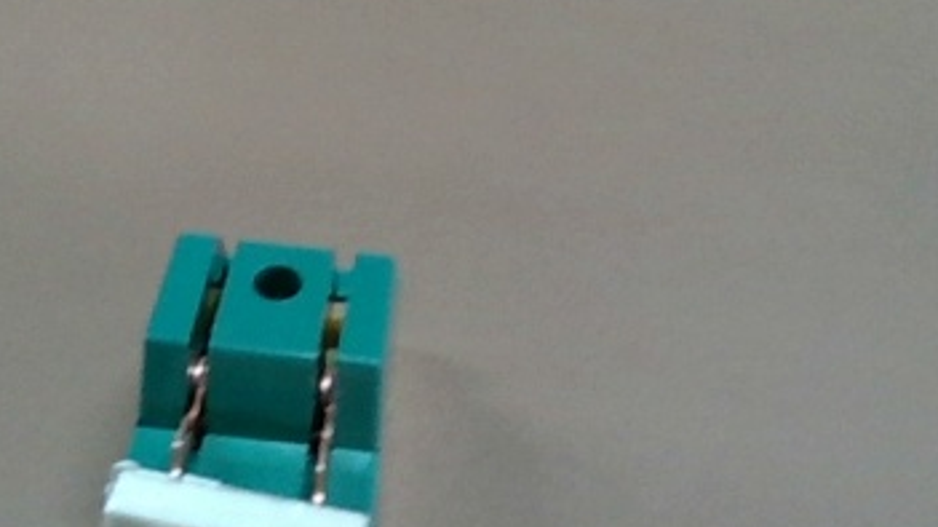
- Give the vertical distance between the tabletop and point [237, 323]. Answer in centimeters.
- Point [237, 323] is 4.8cm above the tabletop.
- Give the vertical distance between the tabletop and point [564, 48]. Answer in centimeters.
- Relative to the tabletop, the height of point [564, 48] is 0.0cm.
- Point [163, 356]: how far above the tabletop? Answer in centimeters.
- Point [163, 356] is 4.4cm above the tabletop.
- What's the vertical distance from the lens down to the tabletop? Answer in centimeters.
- The camera is 17.9cm above the tabletop.
